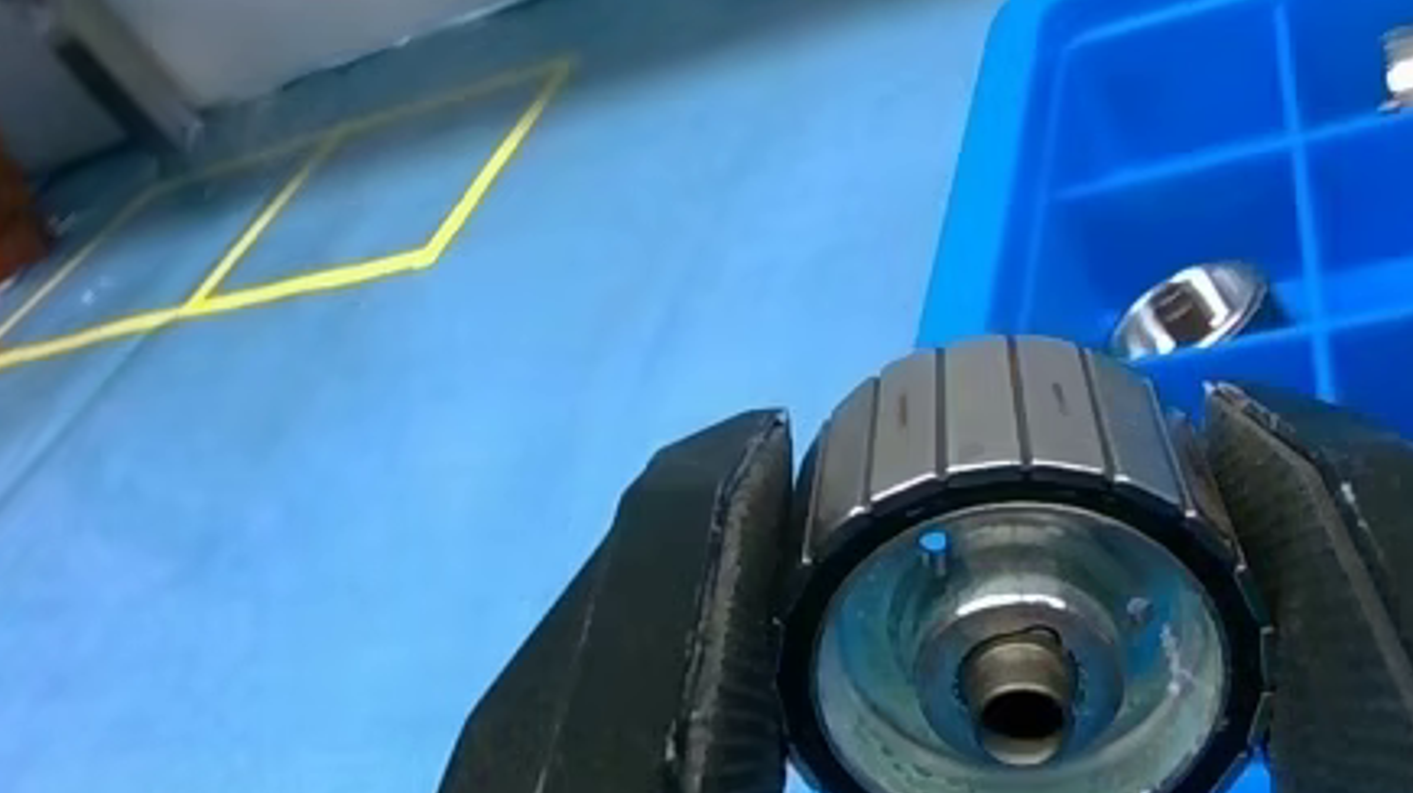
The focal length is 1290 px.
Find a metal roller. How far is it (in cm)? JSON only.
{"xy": [1018, 658], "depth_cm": 8.3}
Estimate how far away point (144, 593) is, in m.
0.41
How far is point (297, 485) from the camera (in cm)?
42.0
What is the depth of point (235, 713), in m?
0.34
